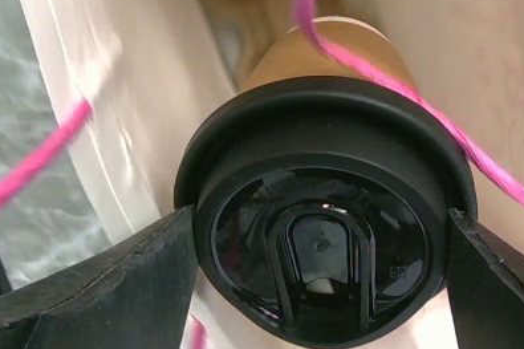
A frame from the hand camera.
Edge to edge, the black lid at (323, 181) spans 8 cm.
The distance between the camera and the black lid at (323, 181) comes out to 13 cm.
